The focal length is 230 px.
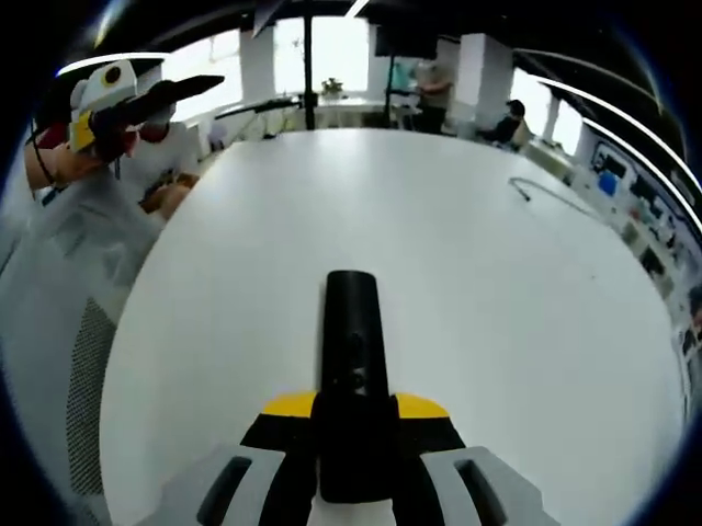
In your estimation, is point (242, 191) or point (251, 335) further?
point (242, 191)

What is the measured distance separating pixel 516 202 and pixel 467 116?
3072mm

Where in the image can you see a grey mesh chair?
[76,328]

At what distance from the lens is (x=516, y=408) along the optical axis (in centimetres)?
11.2

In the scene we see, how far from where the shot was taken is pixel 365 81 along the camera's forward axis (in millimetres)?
2268

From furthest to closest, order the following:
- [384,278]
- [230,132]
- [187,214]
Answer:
[230,132]
[187,214]
[384,278]

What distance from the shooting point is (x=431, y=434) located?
6.9 cm

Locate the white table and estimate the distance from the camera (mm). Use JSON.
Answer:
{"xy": [462, 274], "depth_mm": 196}

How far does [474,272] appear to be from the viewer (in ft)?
0.650

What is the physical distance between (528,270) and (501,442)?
0.187 meters

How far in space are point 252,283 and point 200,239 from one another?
0.368 ft

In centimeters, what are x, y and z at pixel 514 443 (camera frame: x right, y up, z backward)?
(10.6, -10.7, -9.5)

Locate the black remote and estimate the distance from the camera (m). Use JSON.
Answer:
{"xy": [352, 362], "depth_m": 0.115}

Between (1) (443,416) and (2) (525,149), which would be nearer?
(1) (443,416)

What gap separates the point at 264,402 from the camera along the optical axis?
0.389 feet

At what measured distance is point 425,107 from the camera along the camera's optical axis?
1.625 meters

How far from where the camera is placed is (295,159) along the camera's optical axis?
15.49 inches

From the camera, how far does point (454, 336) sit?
0.153 meters

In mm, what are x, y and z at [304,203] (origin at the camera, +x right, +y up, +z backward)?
(-60, 95, -270)

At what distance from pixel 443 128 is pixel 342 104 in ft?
3.585
